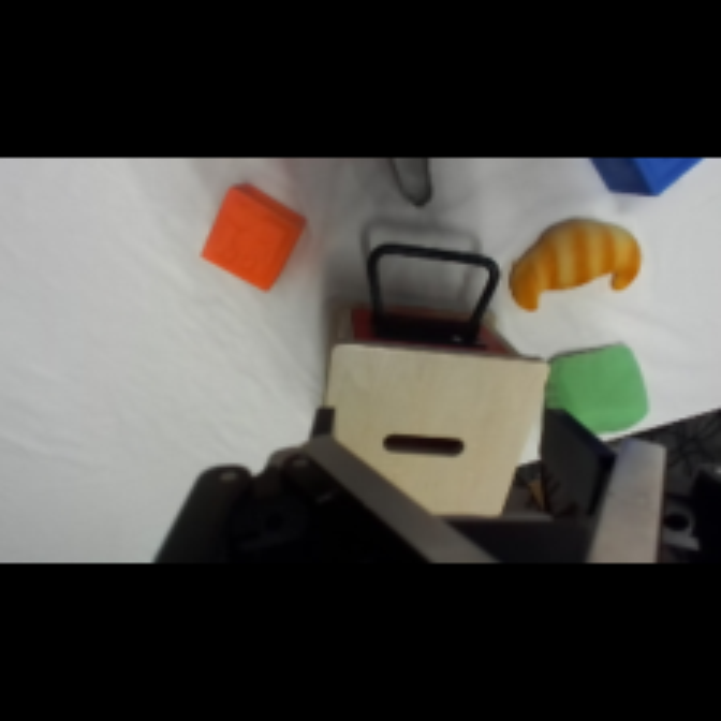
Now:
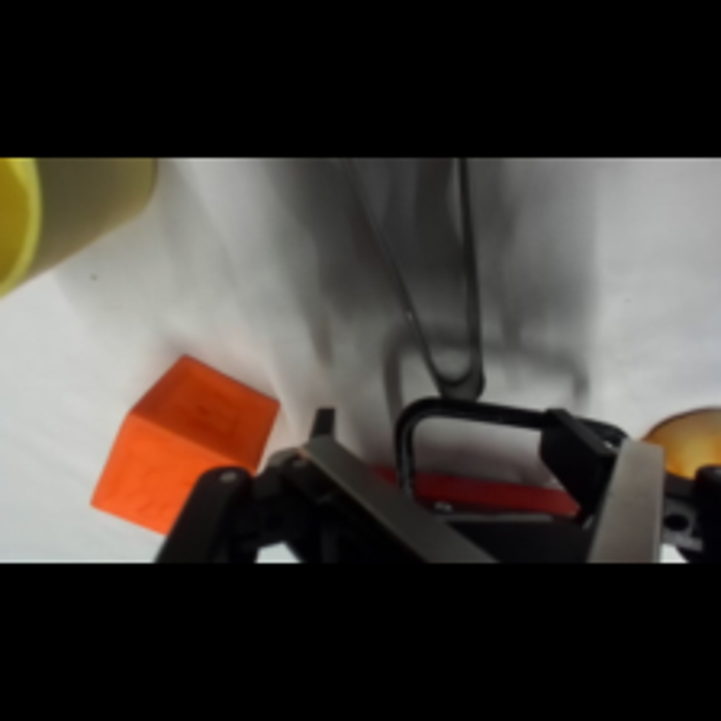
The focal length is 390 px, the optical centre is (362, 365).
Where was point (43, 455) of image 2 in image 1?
[149, 265]
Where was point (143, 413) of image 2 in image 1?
[238, 190]
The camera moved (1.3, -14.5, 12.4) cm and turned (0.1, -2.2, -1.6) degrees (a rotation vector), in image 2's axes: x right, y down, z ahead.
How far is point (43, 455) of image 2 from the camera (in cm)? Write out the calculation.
Match in image 1: (149, 265)
Lens distortion: small
Corrected for the turn = (149, 265) rotated by (-0.1, 2.2, 1.6) degrees = (171, 262)
Parallax in y = 262 - 455 = -193 px
Pixels from centre = 262 - 365 = -103 px
Depth = (focal length * move down - pixels from centre * move ahead) / parallax = (390 * (-14.5) - (-103) * 12.4) / (-193) = (-5655 - (-1277.2)) / (-193) = -4377.8 / (-193) = 22.7 cm
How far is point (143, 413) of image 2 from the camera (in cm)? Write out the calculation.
Match in image 1: (238, 190)
Lens distortion: small
Corrected for the turn = (238, 190) rotated by (-0.1, 2.2, 1.6) degrees = (259, 190)
Parallax in y = 190 - 413 = -223 px
Pixels from centre = 190 - 365 = -175 px
Depth = (focal length * move down - pixels from centre * move ahead) / parallax = (390 * (-14.5) - (-175) * 12.4) / (-223) = (-5655 - (-2170)) / (-223) = -3485 / (-223) = 15.6 cm
